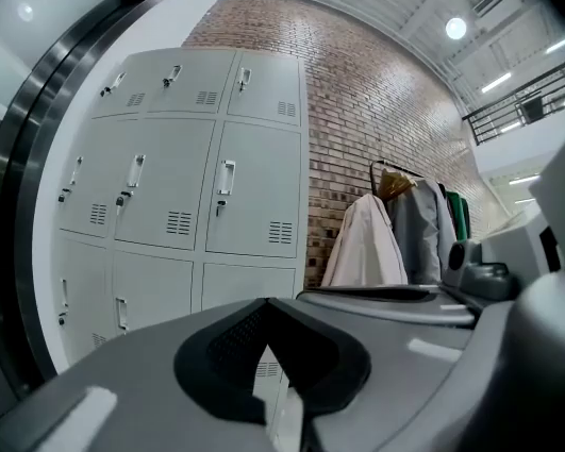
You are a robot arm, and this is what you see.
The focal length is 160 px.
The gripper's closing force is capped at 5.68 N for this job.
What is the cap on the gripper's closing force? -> The closing force is capped at 5.68 N.
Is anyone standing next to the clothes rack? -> No, there is nobody next to the clothes rack.
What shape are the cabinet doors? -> Rectangular, some slightly distorted by the lens.
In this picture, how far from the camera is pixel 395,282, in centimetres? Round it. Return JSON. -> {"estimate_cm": 60}
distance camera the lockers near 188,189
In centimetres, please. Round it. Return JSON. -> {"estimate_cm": 40}
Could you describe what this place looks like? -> It is an indoor space with a tall brick wall and a bank of pale grey lockers with keys in some of the doors. Clothes hang on a rack to the right, and a railing and bright lights are visible high above. Grey and black equipment fills the foreground, close to the camera.
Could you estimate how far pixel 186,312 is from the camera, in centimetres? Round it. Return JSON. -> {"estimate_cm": 37}
